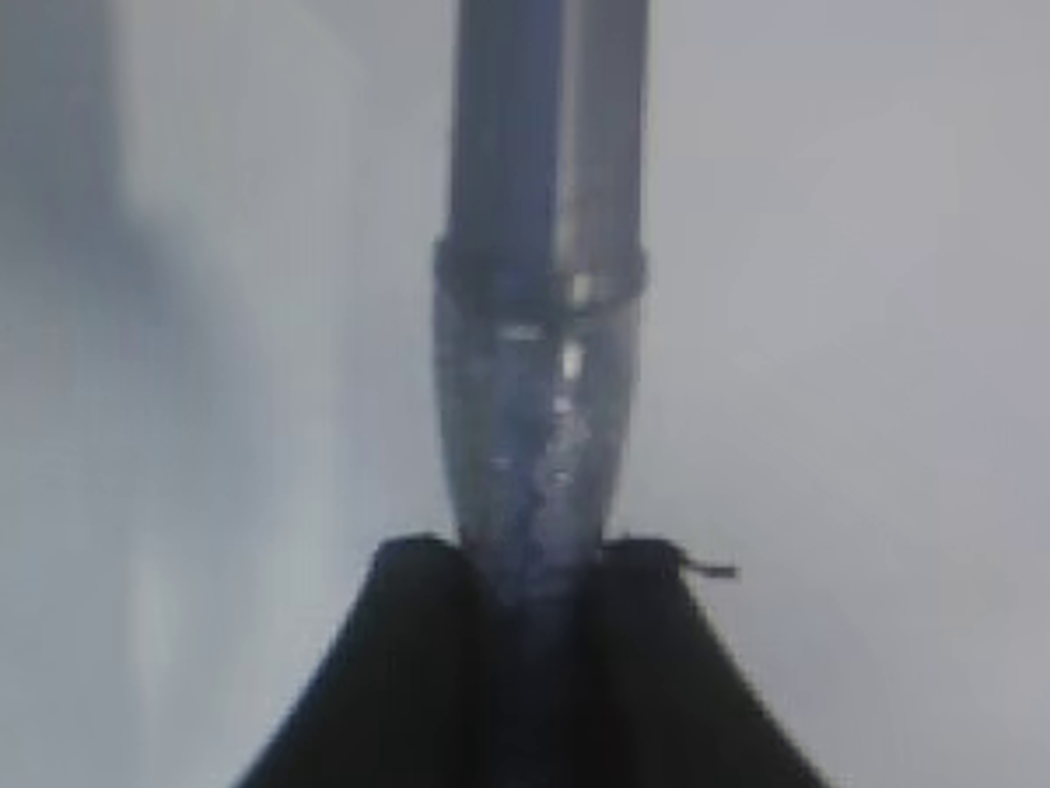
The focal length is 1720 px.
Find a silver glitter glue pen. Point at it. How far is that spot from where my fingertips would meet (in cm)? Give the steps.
Where the fingertips would meet: pixel (523, 667), depth: about 12.0 cm
Silver glitter glue pen: pixel (540, 260), depth: about 10.9 cm
Ahead = object depth - fingertip depth = 10.9 - 12.0 = -1.1 cm
Right of the fingertips: about 0.1 cm
Down from the fingertips: about -2.9 cm
Distance = sqrt(ahead^2 + right^2 + down^2) = sqrt((-1.1)^2 + 0.1^2 + (-2.9)^2) = 3.1 cm
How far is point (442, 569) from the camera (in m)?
0.114
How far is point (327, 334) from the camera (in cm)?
17.8
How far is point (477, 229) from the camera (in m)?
0.110
